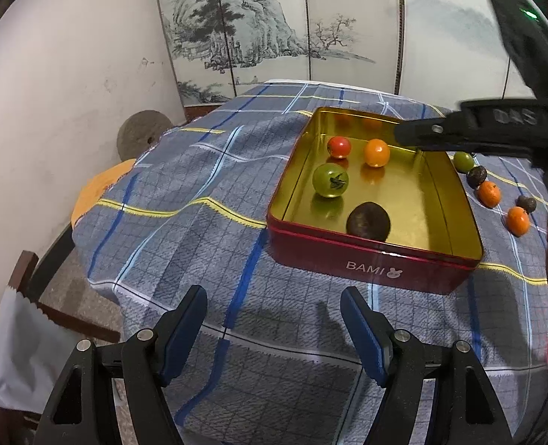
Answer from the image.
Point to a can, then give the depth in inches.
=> The camera can't see the can from here.
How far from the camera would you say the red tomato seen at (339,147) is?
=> 10.5 in
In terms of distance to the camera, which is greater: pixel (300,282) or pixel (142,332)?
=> pixel (300,282)
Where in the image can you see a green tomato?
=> (330,180)
